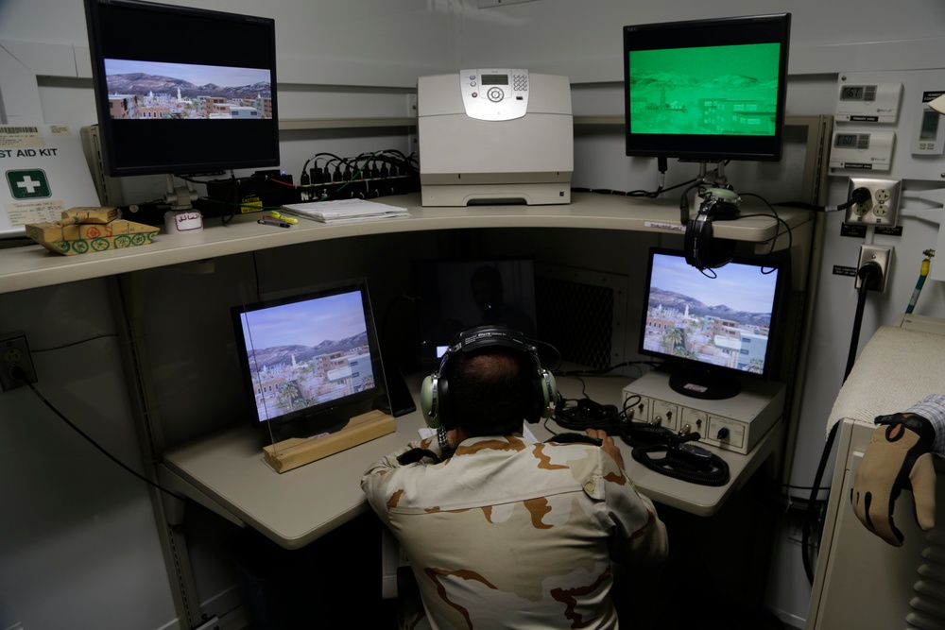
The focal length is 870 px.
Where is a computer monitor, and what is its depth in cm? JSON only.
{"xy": [707, 87], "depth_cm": 197.7}
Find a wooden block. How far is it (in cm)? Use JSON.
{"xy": [327, 443], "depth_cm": 202.2}
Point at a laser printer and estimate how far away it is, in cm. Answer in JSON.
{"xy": [494, 138], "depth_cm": 216.9}
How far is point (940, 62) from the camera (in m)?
1.940
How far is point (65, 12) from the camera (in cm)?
186.3
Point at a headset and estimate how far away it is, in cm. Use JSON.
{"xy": [477, 344], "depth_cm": 168.0}
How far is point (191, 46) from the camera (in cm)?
174.9
